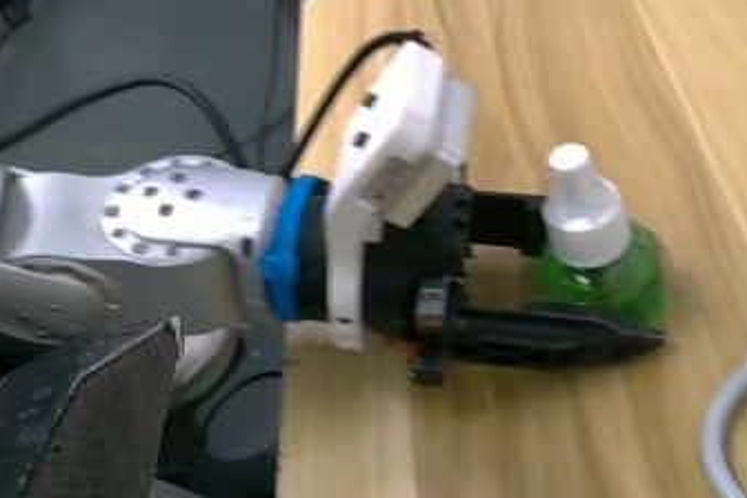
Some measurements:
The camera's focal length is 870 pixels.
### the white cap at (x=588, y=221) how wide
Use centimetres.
2.6 cm

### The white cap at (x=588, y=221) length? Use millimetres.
44 mm

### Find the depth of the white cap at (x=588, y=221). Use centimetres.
29.4 cm

